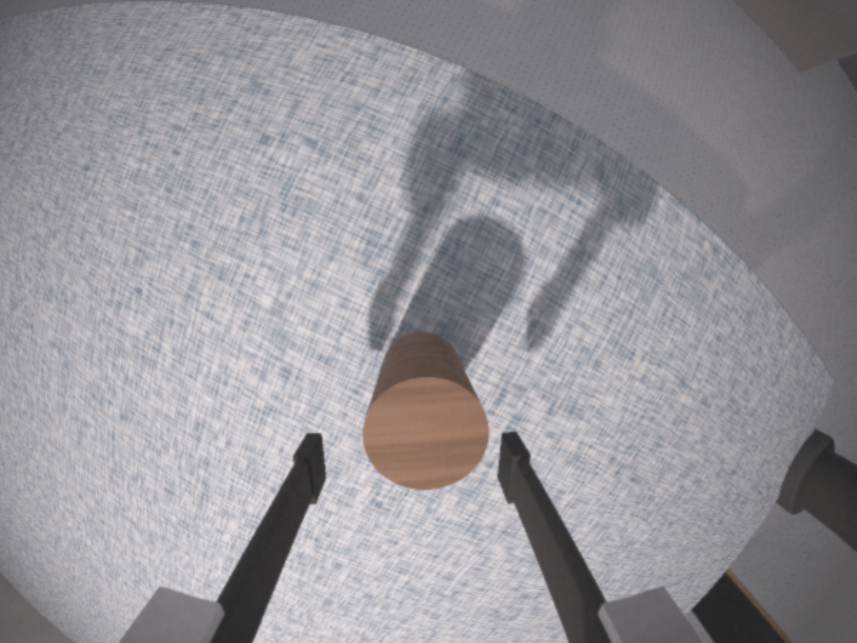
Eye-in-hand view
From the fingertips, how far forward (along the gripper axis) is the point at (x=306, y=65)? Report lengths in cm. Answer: 6.0 cm.
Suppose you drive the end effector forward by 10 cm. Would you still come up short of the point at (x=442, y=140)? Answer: No.
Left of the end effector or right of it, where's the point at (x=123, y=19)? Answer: Left.
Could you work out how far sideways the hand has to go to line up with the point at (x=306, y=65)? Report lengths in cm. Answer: 5.8 cm left.
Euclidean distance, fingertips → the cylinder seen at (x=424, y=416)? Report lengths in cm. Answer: 3.2 cm.
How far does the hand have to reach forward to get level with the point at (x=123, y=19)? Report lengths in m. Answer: 0.060 m.
